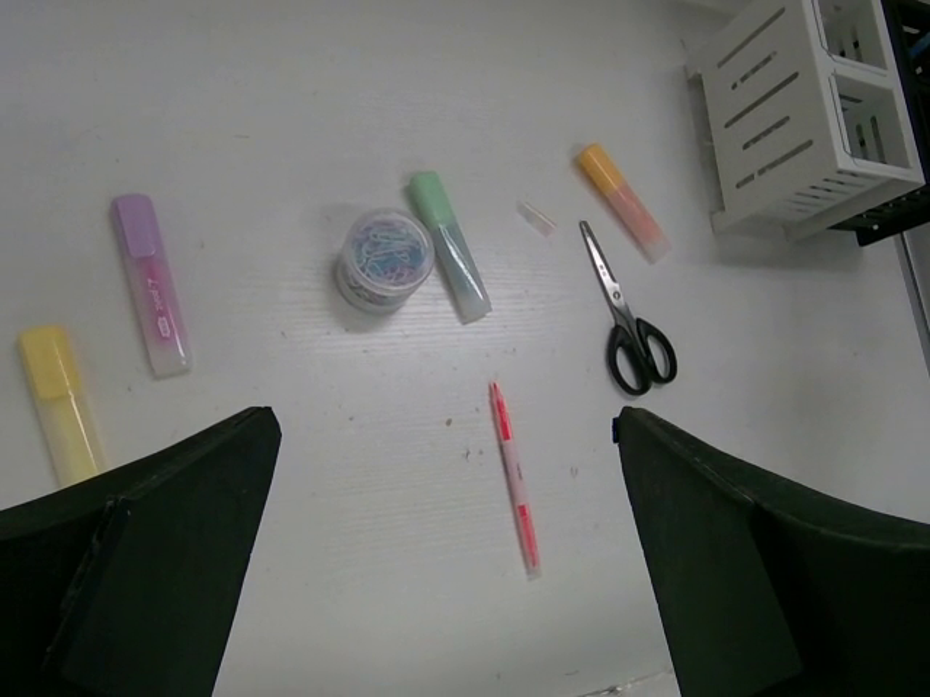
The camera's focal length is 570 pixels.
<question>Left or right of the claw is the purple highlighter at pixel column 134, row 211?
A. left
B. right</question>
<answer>A. left</answer>
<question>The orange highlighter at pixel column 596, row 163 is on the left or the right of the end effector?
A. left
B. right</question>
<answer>B. right</answer>
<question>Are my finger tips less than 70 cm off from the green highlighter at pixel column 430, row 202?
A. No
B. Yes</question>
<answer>B. Yes</answer>
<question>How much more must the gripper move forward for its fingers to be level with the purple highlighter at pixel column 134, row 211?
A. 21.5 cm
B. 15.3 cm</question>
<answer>A. 21.5 cm</answer>
